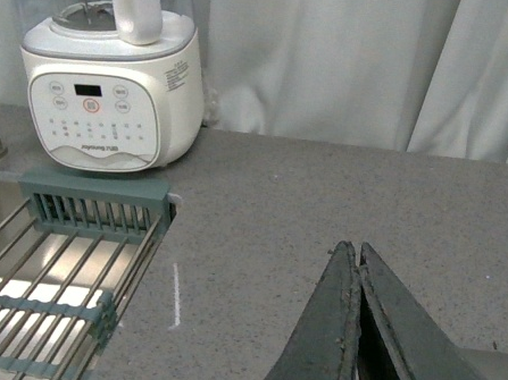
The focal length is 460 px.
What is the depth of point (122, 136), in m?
0.56
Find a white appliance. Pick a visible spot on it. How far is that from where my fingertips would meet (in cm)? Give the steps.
Where the fingertips would meet: at (351, 255), depth ≈ 10.2 cm
White appliance: at (117, 101), depth ≈ 53.2 cm
Forward = object depth - fingertip depth = 53.2 - 10.2 = 43.0 cm
Right of the fingertips ≈ -23.2 cm
Down from the fingertips ≈ -10.3 cm
Distance = sqrt(forward^2 + right^2 + down^2) = sqrt(43.0^2 + (-23.2)^2 + (-10.3)^2) = 49.9 cm
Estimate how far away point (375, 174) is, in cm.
66.7
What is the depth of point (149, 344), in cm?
40.3
